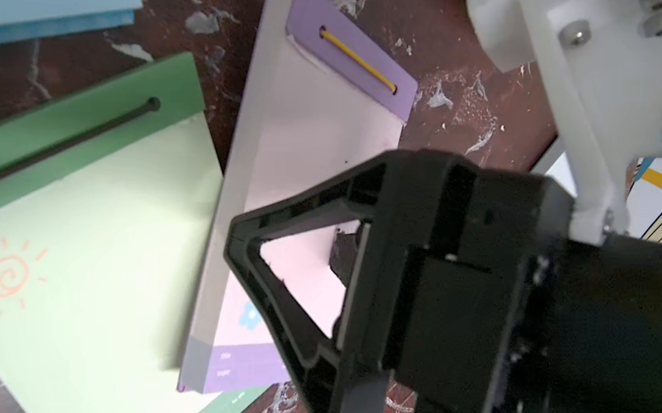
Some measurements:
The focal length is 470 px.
**In the actual world, the point at (282,20) is how far from the point at (577,297)? (Unit: centimeters) Digits only.**
12.9

**What depth does the camera see the point at (303,110) at? (Unit: centimeters) Digits only.**
18.7

**the point at (312,10) vs the point at (577,297), which is further away**
point at (312,10)

**Which one is farther, camera-wise: the point at (134,373) or the point at (546,409)?**
point at (134,373)

